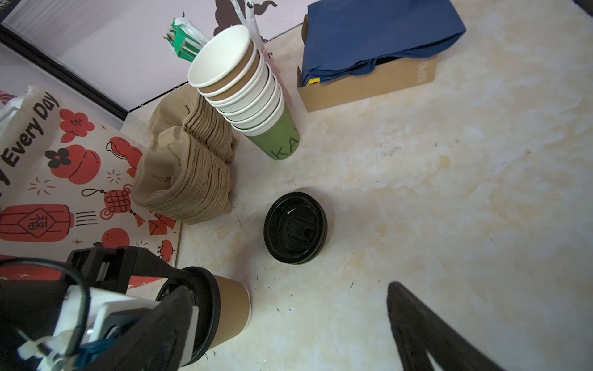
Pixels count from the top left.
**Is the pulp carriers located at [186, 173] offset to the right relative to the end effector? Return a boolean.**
False

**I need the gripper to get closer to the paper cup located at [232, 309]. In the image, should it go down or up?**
down

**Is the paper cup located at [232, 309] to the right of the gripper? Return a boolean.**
False

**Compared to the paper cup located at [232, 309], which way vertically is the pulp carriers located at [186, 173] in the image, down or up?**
up

